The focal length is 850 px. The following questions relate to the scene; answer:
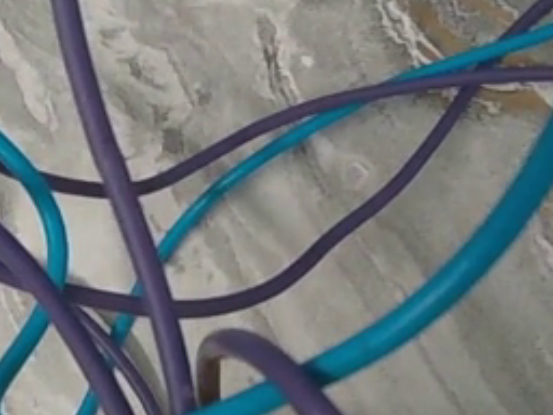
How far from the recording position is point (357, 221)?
0.357 ft

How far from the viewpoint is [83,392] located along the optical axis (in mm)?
108

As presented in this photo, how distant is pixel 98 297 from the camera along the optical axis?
102mm

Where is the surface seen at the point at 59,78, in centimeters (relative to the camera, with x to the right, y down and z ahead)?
(-3.1, -1.8, 11.7)

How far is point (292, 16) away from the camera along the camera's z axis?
0.381 ft

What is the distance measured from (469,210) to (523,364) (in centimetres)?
1.9

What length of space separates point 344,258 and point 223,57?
0.106ft

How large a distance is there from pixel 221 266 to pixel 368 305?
1.9cm

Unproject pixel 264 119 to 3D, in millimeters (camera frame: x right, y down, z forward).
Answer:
(-2, -12, 112)

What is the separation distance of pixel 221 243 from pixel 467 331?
0.032m

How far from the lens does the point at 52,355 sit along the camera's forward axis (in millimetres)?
109

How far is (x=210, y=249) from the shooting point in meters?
0.110

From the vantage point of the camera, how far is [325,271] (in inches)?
4.27

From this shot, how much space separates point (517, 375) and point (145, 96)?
0.195 feet

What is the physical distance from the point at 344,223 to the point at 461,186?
15 millimetres

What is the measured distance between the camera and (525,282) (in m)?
0.106

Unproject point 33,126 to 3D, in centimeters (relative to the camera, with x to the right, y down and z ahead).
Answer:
(-3.4, -1.1, 11.6)

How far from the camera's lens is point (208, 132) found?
11.4 centimetres
